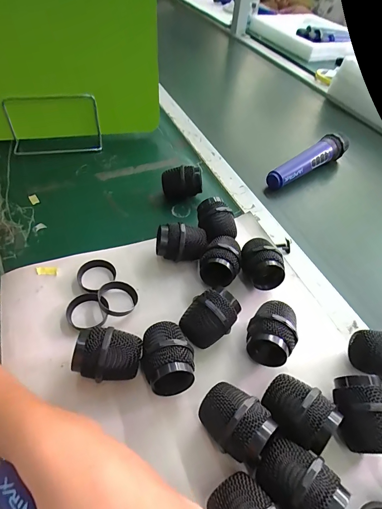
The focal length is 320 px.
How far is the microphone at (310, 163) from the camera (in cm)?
56.3
